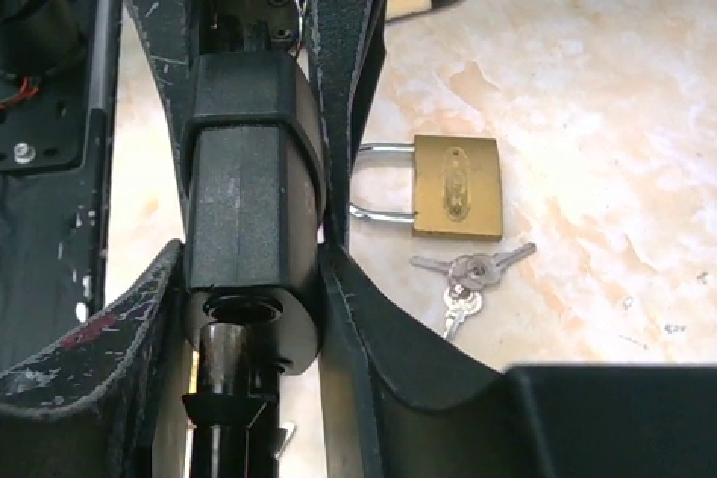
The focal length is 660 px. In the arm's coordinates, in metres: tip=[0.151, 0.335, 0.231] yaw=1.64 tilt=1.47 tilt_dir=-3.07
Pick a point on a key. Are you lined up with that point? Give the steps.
Key: pixel (463, 301)
Where the gripper would land if lowered straight down: (264, 255)
Offset right in the image ≈ 0.096 m
Offset up in the image ≈ 0.075 m (as if seen from straight overhead; perspective puts the point's pixel below the landing spot)
Image right, in the arm's axes = (cos(yaw), sin(yaw)) = (cos(1.64), sin(1.64)) = (-0.069, 0.998)
Image up, in the arm's axes = (-sin(yaw), cos(yaw)) = (-0.998, -0.069)
Move = offset right × image right + offset up × image up = 0.096 × (-0.069, 0.998) + 0.075 × (-0.998, -0.069) = (-0.081, 0.091) m
Goal = tip + move = (0.151, 0.335) + (-0.081, 0.091) = (0.070, 0.426) m
Distance to move = √((-0.081)² + 0.091²) = 0.122 m
Lined up (within 0.02 m)? 0.122 ≥ 0.02, so no
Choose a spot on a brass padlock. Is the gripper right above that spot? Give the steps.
Brass padlock: pixel (458, 161)
Where the gripper would land if lowered straight down: (264, 255)
Offset right in the image ≈ 0.104 m
Offset up in the image ≈ 0.156 m
Image right, in the arm's axes = (cos(yaw), sin(yaw)) = (cos(1.64), sin(1.64)) = (-0.069, 0.998)
Image up, in the arm's axes = (-sin(yaw), cos(yaw)) = (-0.998, -0.069)
Move = offset right × image right + offset up × image up = 0.104 × (-0.069, 0.998) + 0.156 × (-0.998, -0.069) = (-0.163, 0.093) m
Goal = tip + move = (0.151, 0.335) + (-0.163, 0.093) = (-0.012, 0.428) m
Distance to move = √((-0.163)² + 0.093²) = 0.188 m
Lined up (within 0.02 m)? 0.188 ≥ 0.02, so no
